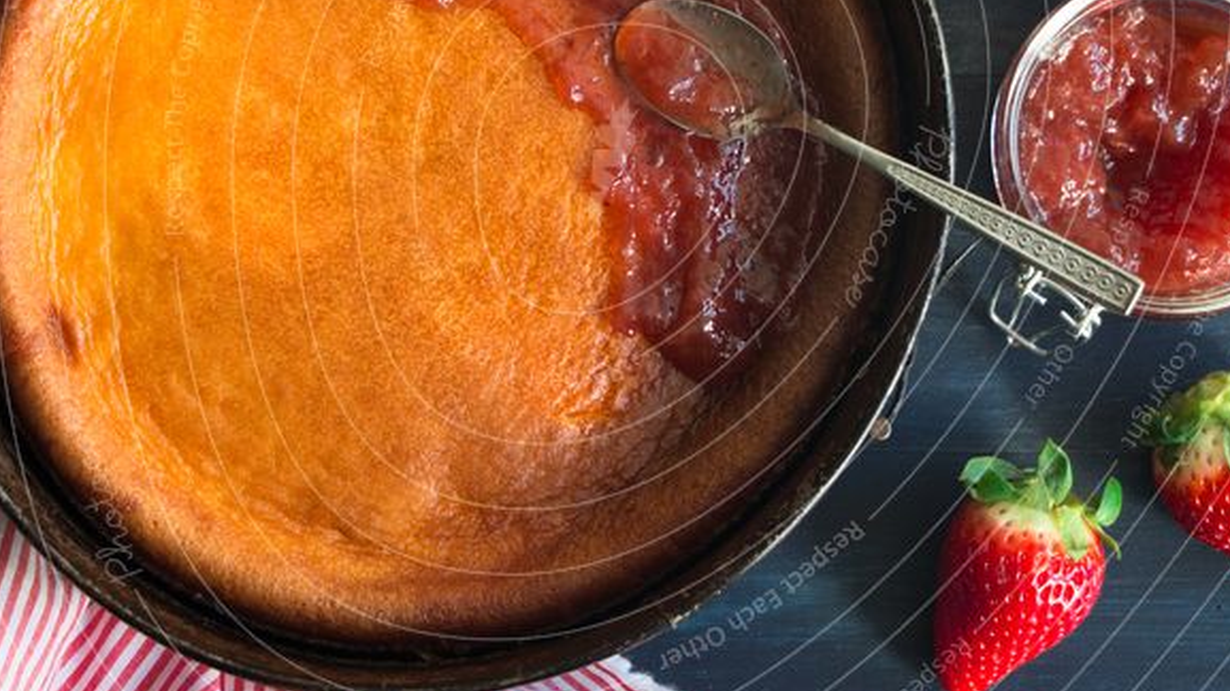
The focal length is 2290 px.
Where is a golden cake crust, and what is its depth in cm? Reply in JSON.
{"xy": [365, 225], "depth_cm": 50.9}
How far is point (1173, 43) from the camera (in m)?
0.57
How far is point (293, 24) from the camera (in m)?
0.50
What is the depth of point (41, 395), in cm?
49.6
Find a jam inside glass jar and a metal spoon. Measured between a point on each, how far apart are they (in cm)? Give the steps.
Jam inside glass jar: at (1177, 135), depth ≈ 56.0 cm
Metal spoon: at (759, 97), depth ≈ 51.7 cm
Gap in the image plane ≈ 10.5 cm
Depth gap = 56.0 − 51.7 = 4.3 cm
Distance = √(gap in the image plane² + depth gap²) = √(10.5² + 4.3²) = 11.3 cm
